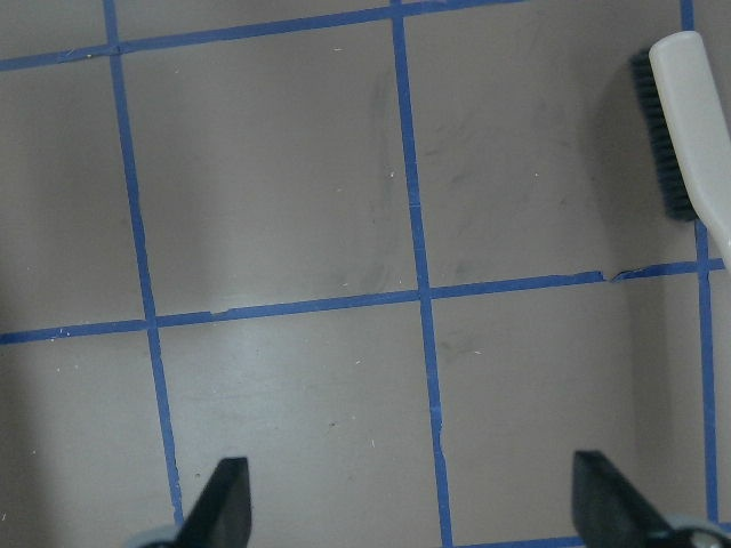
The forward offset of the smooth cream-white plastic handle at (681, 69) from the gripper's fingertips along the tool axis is 252 mm.
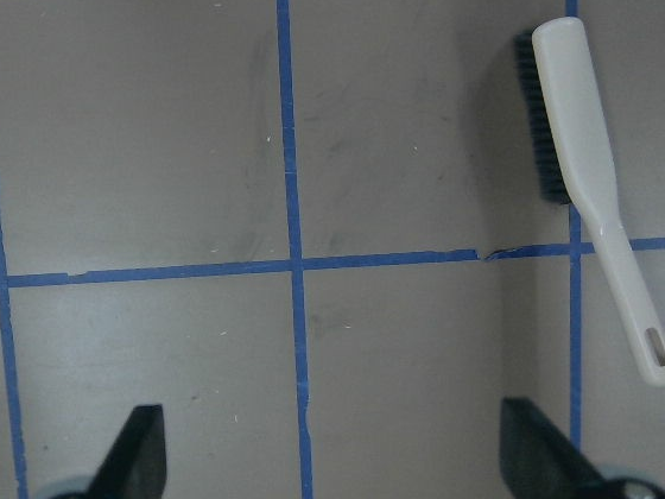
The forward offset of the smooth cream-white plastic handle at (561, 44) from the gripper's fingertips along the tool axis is 265 mm.
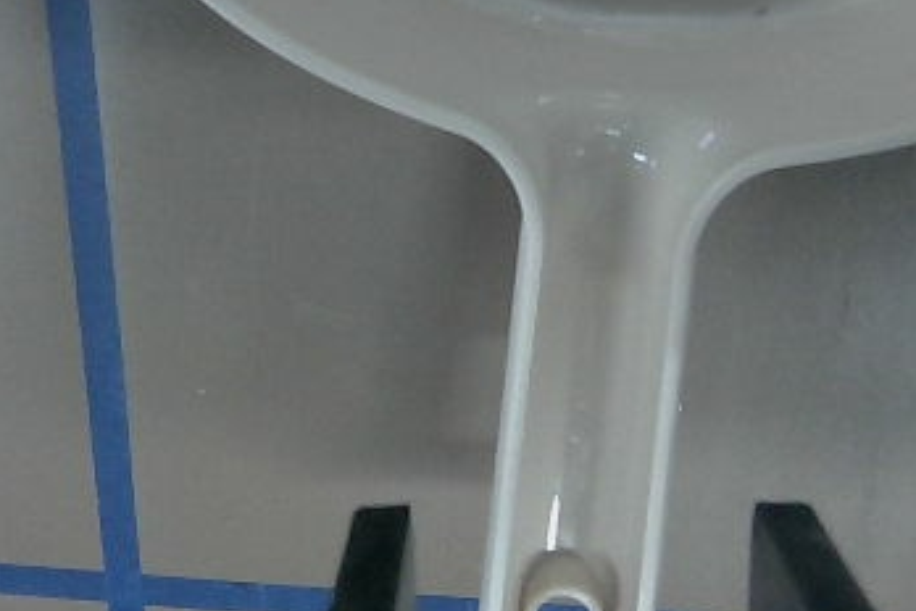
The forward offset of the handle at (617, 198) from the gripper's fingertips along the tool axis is 57 mm.
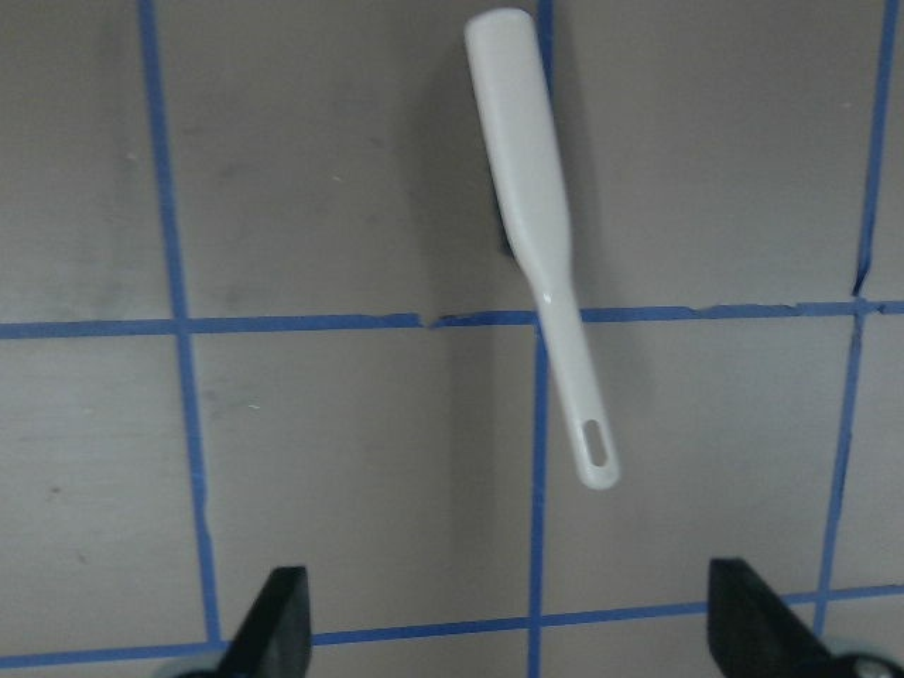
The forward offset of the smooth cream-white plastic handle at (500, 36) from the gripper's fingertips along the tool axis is 220 mm.
